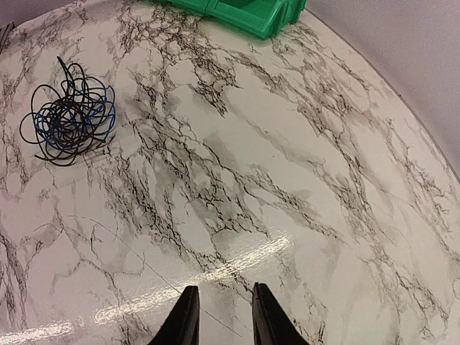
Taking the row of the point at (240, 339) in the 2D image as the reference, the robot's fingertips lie above it.
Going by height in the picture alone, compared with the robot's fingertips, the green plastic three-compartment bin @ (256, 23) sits higher.
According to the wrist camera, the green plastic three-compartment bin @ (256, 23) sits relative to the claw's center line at 14.7 cm up.
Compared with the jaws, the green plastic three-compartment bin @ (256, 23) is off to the right.
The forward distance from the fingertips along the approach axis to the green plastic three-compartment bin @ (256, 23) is 35.2 cm.
